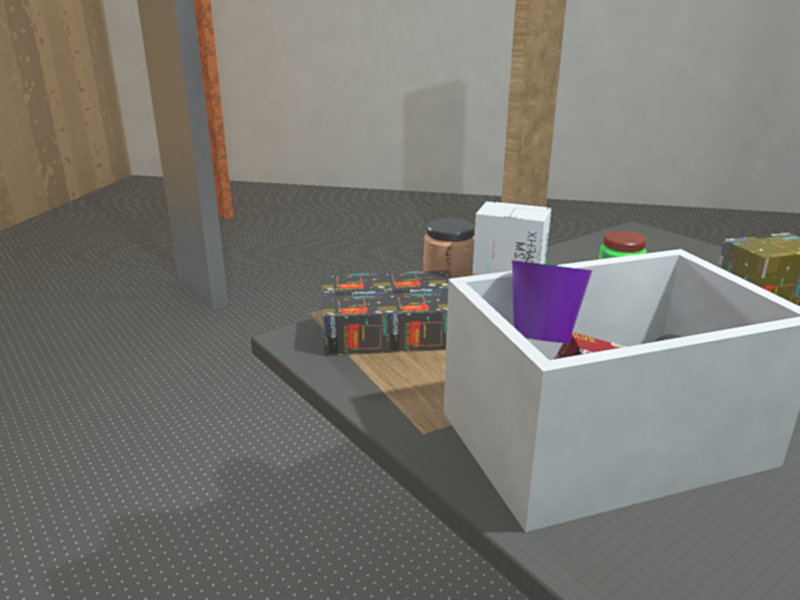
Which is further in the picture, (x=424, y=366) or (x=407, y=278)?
(x=407, y=278)

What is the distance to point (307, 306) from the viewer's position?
2.709 m

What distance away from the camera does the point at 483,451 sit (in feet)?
2.202

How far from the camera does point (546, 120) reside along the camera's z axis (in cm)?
231.5

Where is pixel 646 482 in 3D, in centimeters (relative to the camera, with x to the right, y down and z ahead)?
(23.5, 17.4, 62.7)

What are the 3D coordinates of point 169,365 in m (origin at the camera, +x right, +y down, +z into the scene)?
(-0.795, 0.226, 2.269)

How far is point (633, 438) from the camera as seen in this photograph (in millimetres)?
596

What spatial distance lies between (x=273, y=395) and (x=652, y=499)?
160.3 cm

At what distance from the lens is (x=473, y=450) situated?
2.288ft

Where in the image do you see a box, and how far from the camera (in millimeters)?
(385,312), 880 millimeters

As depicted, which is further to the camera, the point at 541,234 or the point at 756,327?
the point at 541,234

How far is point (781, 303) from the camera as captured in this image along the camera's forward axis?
2.132 ft

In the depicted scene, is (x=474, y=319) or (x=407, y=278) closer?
(x=474, y=319)

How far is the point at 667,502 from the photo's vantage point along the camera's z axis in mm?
637

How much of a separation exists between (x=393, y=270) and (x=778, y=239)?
2314 millimetres

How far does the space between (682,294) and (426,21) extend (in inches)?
139.17

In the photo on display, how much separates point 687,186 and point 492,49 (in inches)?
56.71

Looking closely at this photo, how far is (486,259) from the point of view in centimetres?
94.3
